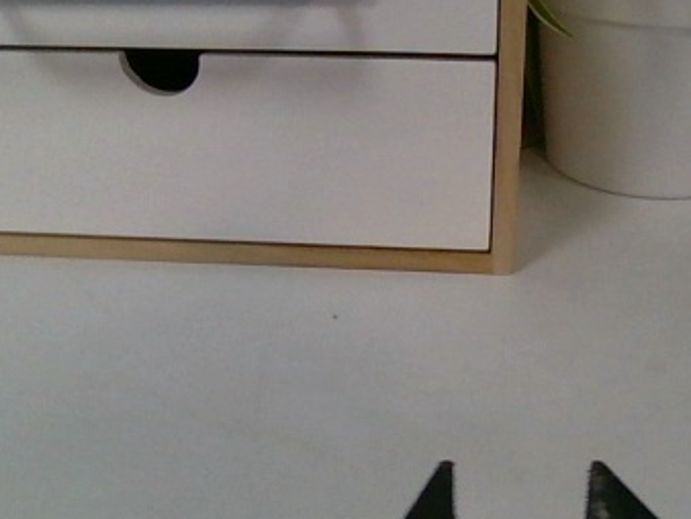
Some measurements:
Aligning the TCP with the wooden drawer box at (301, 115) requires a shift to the left.
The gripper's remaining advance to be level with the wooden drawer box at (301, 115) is 30.8 centimetres.
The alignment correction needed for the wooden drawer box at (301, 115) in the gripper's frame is 7.4 centimetres left and 5.1 centimetres down.
